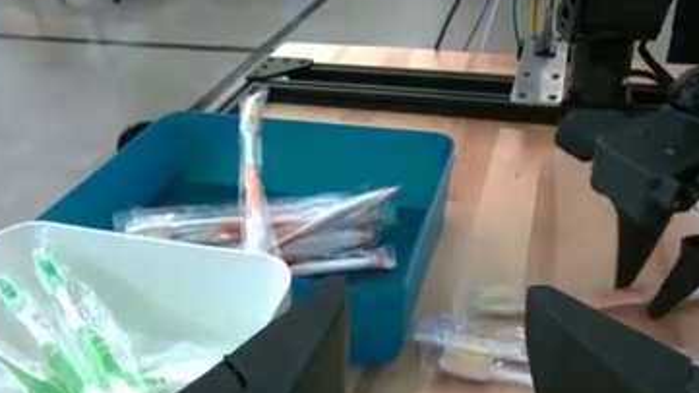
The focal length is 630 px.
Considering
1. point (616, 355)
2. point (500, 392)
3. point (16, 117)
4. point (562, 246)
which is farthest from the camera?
point (16, 117)

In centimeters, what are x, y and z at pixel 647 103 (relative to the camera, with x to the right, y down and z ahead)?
(29.9, -9.3, 61.2)

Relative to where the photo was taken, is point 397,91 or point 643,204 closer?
point 643,204

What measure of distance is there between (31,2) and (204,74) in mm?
1893

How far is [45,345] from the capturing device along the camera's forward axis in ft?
1.09

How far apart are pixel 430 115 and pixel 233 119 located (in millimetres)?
216

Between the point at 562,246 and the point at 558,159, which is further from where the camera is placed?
the point at 558,159

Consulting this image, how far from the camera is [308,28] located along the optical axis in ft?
11.05

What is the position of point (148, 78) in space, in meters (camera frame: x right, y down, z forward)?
(-0.922, -0.544, 2.935)

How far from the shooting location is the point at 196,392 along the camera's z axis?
0.224 feet

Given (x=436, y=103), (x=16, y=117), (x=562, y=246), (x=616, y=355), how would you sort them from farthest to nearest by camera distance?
(x=16, y=117) > (x=436, y=103) > (x=562, y=246) > (x=616, y=355)

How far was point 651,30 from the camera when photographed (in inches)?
21.49

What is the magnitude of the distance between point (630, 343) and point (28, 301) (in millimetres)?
361

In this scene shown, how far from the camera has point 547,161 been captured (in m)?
0.56

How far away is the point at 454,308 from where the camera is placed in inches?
16.32

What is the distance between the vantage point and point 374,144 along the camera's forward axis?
496 millimetres

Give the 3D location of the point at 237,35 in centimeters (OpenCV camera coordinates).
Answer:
(-58.1, -84.0, 331.5)

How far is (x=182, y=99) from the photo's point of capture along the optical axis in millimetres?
2733

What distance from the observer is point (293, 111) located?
0.68 m

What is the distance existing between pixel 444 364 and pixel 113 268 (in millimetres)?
206

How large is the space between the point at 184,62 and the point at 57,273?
111.91 inches

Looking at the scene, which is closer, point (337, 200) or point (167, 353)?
point (167, 353)

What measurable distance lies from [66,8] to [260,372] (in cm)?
437.1
